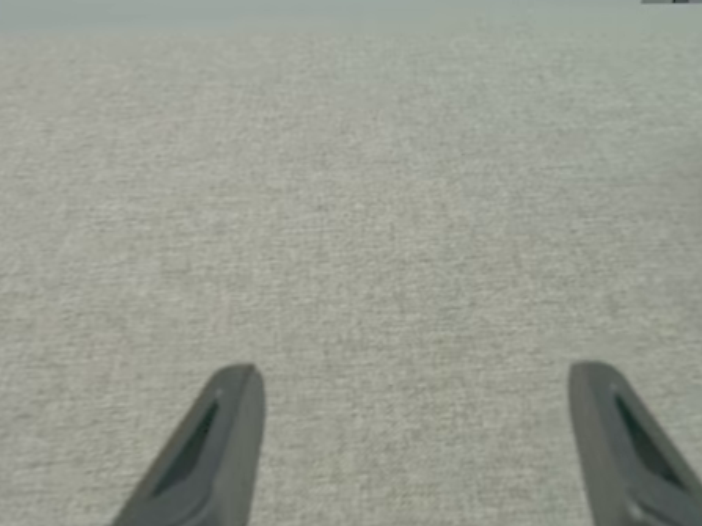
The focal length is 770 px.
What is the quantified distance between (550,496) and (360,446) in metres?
0.040

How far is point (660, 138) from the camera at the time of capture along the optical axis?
0.241 metres

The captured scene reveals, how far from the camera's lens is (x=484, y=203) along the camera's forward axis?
0.717 ft

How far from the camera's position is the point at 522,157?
9.34 inches

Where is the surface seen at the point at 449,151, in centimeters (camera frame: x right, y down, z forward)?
(3.1, -3.5, 24.3)

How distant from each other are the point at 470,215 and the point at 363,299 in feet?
0.147

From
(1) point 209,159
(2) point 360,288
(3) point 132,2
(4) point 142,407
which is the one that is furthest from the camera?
(3) point 132,2

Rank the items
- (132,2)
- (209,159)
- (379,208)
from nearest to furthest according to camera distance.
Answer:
(379,208) < (209,159) < (132,2)

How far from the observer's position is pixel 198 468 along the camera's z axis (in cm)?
8.6

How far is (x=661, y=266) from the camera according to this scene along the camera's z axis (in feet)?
0.628

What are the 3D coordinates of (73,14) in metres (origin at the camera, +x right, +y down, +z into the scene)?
(-0.213, -0.191, 0.635)

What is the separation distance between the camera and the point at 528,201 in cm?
21.7

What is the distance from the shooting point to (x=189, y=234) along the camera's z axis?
215mm

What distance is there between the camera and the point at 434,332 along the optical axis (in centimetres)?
17.9

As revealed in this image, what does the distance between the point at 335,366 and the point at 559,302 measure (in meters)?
0.057

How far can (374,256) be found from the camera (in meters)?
0.202

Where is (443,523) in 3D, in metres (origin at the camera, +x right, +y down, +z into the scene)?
(0.018, 0.049, 0.141)

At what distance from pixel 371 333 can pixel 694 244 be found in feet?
0.299

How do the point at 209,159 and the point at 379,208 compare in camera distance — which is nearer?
the point at 379,208

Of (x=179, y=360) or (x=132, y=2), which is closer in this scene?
(x=179, y=360)

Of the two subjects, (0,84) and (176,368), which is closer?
(176,368)

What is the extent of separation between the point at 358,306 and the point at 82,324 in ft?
0.217

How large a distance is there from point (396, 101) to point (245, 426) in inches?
7.70
